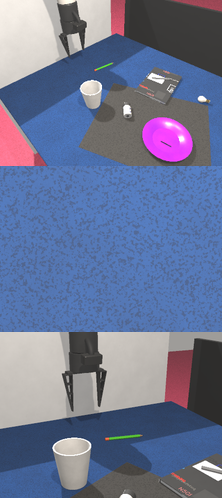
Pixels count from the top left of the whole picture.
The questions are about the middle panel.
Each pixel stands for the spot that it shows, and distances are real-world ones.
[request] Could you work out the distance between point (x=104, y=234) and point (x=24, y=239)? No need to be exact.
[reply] 4 cm
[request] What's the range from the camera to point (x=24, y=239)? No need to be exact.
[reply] 20 cm
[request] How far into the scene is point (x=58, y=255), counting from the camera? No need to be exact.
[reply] 20 cm
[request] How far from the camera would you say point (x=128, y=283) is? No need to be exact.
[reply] 20 cm
